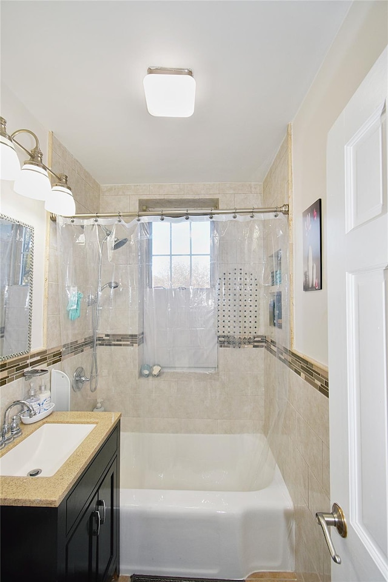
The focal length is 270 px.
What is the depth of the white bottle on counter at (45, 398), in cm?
151.0
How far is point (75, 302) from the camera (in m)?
1.86
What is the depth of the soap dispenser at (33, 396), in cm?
145.9
